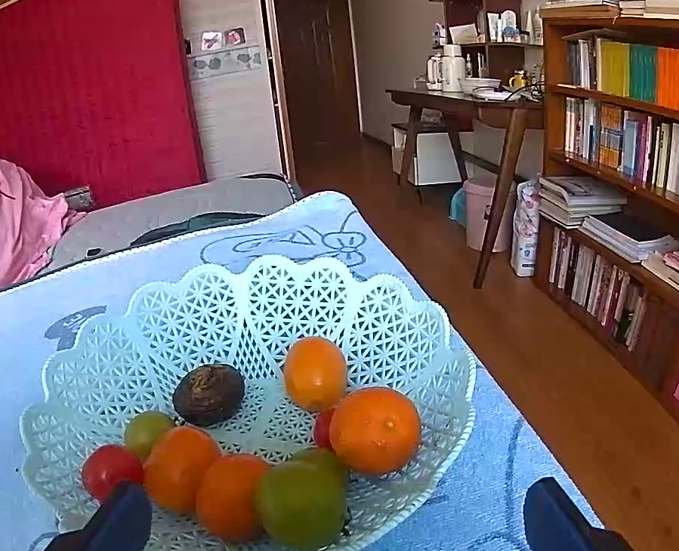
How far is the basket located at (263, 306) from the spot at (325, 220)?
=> 0.22 m.
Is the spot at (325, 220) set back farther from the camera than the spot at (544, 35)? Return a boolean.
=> False
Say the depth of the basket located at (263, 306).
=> 0.29 m.
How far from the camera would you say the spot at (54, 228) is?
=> 1.82 m.
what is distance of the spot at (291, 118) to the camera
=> 5.13 m.
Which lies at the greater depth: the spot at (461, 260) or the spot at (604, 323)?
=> The spot at (461, 260).
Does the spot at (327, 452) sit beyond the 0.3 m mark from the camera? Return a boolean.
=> False
